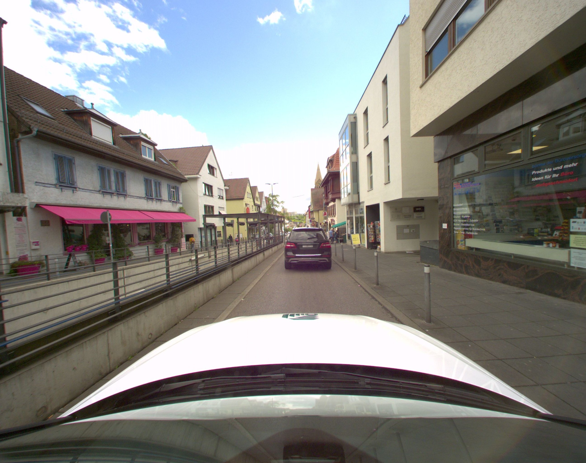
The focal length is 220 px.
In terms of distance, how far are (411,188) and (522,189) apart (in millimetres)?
3848

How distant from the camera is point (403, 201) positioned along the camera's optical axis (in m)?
12.5

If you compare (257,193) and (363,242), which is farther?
(257,193)

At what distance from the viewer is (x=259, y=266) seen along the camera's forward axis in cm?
974

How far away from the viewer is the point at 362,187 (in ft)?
53.4

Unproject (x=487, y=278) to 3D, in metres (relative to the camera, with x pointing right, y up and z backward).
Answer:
(4.83, -1.20, -5.55)

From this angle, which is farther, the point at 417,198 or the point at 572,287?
the point at 417,198

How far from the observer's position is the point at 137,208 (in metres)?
16.3

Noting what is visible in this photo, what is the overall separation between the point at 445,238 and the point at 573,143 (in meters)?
3.82

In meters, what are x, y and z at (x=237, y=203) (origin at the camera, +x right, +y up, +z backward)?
(-12.29, 5.49, -45.32)

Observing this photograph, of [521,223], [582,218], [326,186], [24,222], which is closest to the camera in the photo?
[582,218]

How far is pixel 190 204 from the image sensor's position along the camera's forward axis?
2533 centimetres

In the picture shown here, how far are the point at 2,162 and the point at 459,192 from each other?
57.0 feet

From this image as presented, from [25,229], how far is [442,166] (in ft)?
56.4

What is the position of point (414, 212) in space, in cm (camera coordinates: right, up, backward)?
(668, 100, -1250)

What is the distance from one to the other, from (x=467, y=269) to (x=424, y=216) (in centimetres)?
706

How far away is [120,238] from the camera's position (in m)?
14.4

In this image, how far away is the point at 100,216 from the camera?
10909 millimetres

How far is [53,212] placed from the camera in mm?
10867

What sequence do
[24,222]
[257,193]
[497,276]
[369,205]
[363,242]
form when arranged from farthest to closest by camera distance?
[257,193], [363,242], [369,205], [24,222], [497,276]

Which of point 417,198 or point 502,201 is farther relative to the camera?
point 417,198

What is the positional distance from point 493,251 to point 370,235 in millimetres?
9441

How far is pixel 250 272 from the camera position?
838 centimetres
